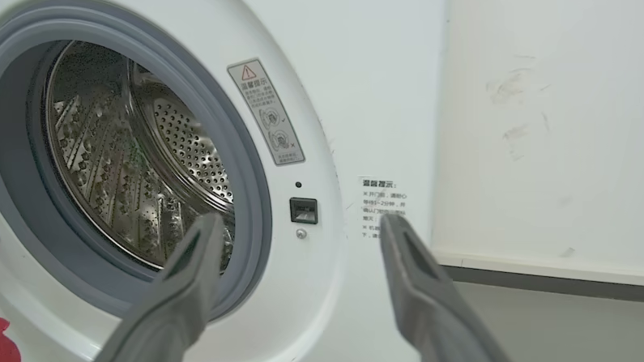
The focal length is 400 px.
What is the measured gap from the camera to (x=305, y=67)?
0.259m

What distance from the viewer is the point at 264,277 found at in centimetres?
36.8

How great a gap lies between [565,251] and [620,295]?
0.155 m

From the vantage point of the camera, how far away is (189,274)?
84mm

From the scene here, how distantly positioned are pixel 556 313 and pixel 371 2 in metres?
0.881

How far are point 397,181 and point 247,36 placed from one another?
14.3 cm

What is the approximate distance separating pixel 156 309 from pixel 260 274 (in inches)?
11.84

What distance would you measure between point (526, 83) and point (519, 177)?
7.51 inches

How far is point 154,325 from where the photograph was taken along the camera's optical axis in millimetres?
72

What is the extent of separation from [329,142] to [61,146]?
41.9 cm

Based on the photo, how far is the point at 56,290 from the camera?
0.467m

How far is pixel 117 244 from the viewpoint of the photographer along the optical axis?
0.535m

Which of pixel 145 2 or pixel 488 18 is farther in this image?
pixel 488 18

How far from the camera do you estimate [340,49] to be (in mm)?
250

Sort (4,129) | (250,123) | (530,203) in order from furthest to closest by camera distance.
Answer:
(530,203) → (4,129) → (250,123)

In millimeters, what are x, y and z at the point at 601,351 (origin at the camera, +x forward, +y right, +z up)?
(764, 532, -324)

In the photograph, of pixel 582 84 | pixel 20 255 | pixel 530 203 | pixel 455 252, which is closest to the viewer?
pixel 20 255

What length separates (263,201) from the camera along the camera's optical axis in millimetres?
335

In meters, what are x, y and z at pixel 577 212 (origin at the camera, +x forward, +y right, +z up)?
(0.846, 0.523, -0.065)

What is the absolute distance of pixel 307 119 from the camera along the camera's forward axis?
290 mm

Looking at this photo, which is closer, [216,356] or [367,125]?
[367,125]

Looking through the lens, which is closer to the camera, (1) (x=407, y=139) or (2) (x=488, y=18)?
(1) (x=407, y=139)

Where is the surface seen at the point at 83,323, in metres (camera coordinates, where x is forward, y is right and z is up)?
(0.479, -0.306, -0.182)
